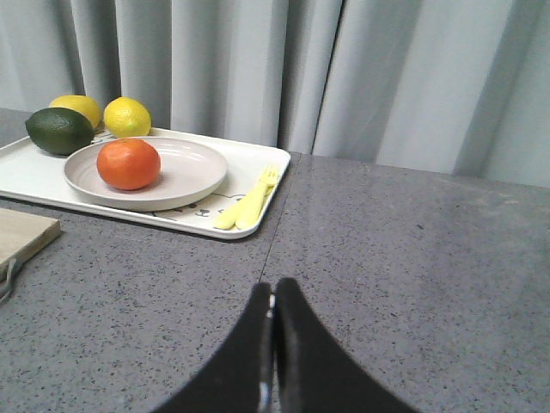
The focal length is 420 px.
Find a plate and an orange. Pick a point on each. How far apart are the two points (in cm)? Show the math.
Plate: at (193, 169), depth: about 60.7 cm
Orange: at (129, 163), depth: about 49.9 cm
Difference in the image plane: about 5.4 cm
Depth difference = 60.7 - 49.9 = 10.8 cm
Straight-line distance = sqrt(difference in the image plane^2 + depth difference^2) = sqrt(5.4^2 + 10.8^2) = 12.1 cm
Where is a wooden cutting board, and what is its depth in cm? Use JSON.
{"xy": [26, 232], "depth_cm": 41.3}
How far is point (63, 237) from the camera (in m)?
0.437
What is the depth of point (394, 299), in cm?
38.3
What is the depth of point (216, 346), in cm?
31.8
